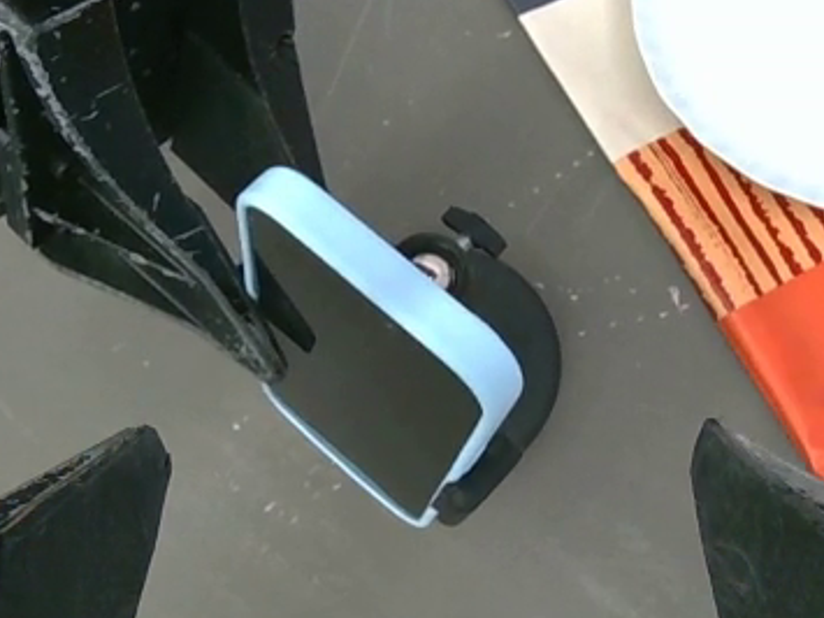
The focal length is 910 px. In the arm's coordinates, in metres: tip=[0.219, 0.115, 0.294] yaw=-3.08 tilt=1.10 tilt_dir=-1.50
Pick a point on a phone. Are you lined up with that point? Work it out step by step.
Phone: pixel (402, 384)
Where the gripper would land, going straight down: (441, 476)
Error right in the image ≈ -0.009 m
Error up in the image ≈ 0.020 m
Image right, in the arm's axes = (cos(yaw), sin(yaw)) = (cos(-3.08), sin(-3.08)) = (-0.998, -0.062)
Image up, in the arm's axes = (-sin(yaw), cos(yaw)) = (0.062, -0.998)
Move = error right × image right + error up × image up = -0.009 × (-0.998, -0.062) + 0.020 × (0.062, -0.998) = (0.010, -0.019) m
Target = tip + move = (0.219, 0.115) + (0.010, -0.019) = (0.229, 0.096) m
Distance to move = √(0.010² + (-0.019)²) = 0.021 m
Lined up (within 0.02 m)? 0.021 ≥ 0.02, so no
